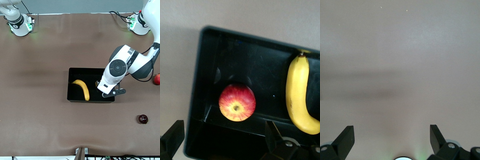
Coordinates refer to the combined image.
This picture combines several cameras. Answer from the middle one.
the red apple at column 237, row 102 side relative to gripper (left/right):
Right
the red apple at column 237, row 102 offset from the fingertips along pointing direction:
9.3 centimetres
